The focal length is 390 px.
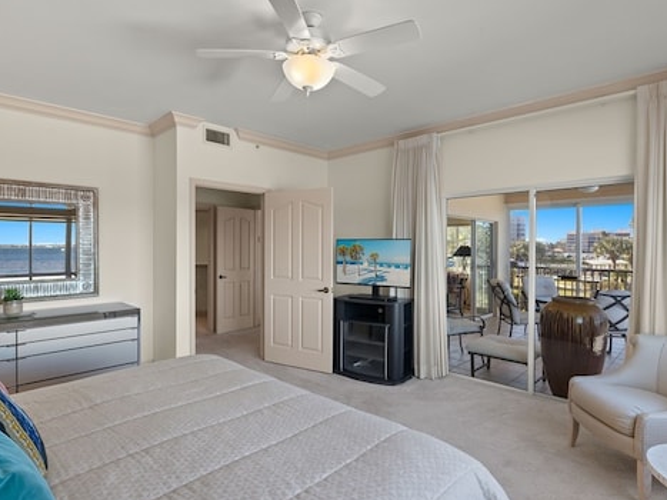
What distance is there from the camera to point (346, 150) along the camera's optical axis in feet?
16.4

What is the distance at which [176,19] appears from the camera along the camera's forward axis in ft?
7.09

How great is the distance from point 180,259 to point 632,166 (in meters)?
3.90

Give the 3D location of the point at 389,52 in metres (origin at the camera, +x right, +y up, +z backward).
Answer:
(0.35, 1.27, -2.54)

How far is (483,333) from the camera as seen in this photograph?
14.1 ft

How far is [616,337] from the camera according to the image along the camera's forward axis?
356 centimetres

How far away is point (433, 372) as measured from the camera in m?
4.01

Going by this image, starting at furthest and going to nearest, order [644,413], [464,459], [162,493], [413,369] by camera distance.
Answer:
1. [413,369]
2. [644,413]
3. [464,459]
4. [162,493]

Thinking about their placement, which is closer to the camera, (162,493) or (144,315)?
(162,493)

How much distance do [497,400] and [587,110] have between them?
2531mm

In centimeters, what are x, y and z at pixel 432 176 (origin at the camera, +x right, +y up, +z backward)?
(100, 75, -404)

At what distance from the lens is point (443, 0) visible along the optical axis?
204 cm

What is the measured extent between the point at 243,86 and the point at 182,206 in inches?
52.8

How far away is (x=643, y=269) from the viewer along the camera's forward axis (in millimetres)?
2933

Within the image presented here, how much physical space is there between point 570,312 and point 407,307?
1427 mm

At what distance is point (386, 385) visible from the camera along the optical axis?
379cm

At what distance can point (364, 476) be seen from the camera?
1.19 meters

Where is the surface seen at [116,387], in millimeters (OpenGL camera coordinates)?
(-1059, -671, -1862)

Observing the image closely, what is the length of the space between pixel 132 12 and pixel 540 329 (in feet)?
12.6

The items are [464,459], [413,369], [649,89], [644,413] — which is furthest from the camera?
[413,369]

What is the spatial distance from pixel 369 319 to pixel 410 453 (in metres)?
2.89

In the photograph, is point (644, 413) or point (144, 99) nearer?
point (644, 413)

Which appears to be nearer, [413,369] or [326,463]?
[326,463]
